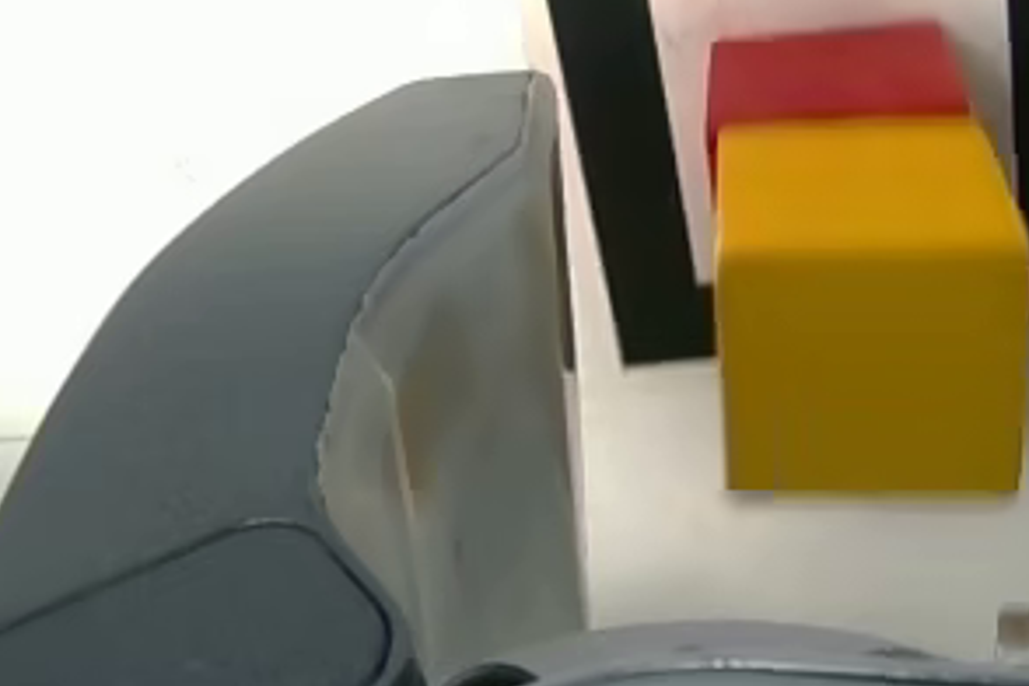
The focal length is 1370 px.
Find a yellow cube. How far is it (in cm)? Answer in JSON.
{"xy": [873, 264], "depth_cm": 17.3}
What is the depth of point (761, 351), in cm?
18.1
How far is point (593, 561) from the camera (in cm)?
30.4
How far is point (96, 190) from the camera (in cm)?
27.7
